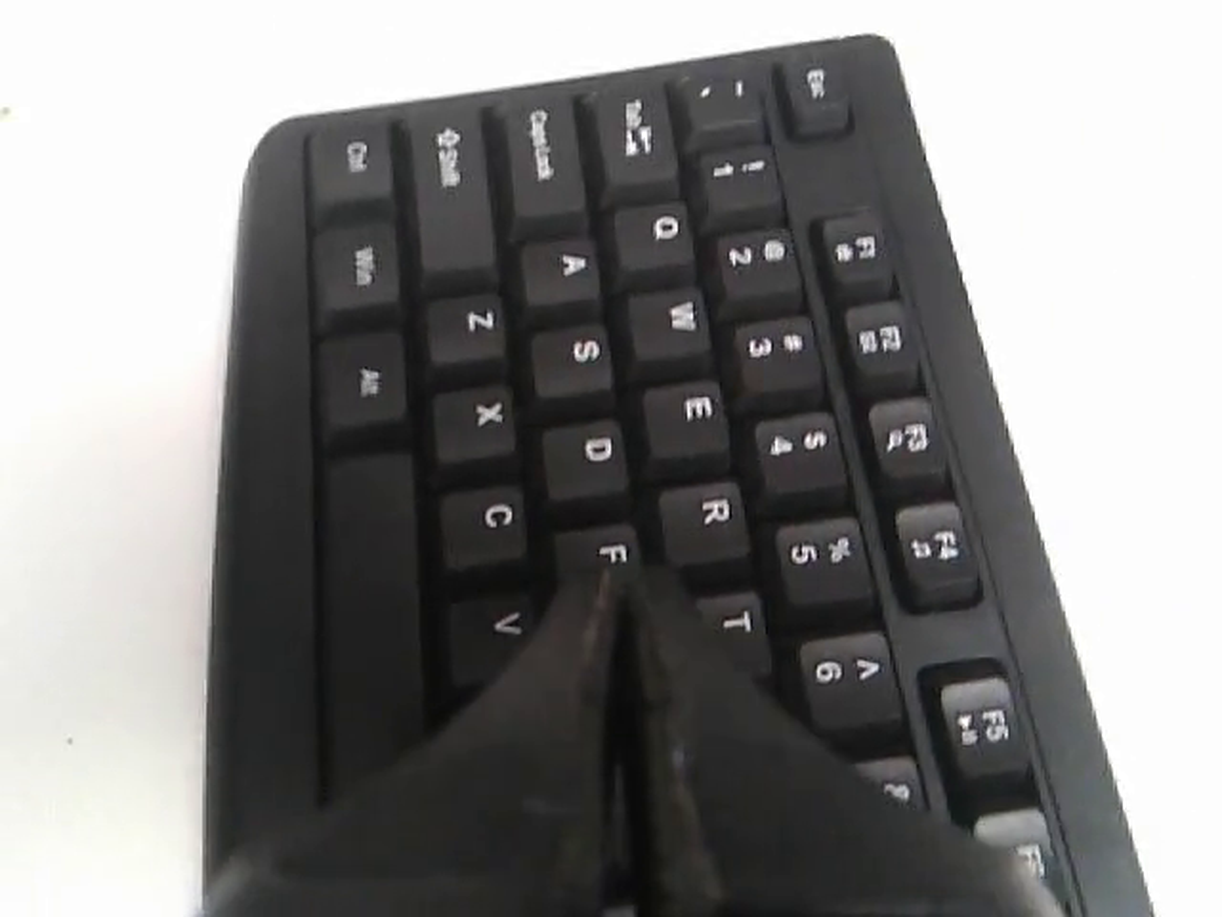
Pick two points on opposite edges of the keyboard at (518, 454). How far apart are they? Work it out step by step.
True size ~ 14.5 cm
Endpoints: (225, 441), (1020, 478)
Apparent size = sqrt((1020 - 225)**2 + (478 - 441)**2) = 796 px
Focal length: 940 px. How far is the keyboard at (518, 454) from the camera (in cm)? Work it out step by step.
Depth = focal length * true size / apparent size = 940 * 14.5 / 796 = 17.1 cm
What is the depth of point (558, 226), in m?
0.18
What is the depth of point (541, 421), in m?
0.17
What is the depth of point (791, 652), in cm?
15.6
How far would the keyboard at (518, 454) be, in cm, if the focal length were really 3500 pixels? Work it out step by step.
Depth = focal length * true size / apparent size = 3500 * 14.5 / 796 = 63.8 cm
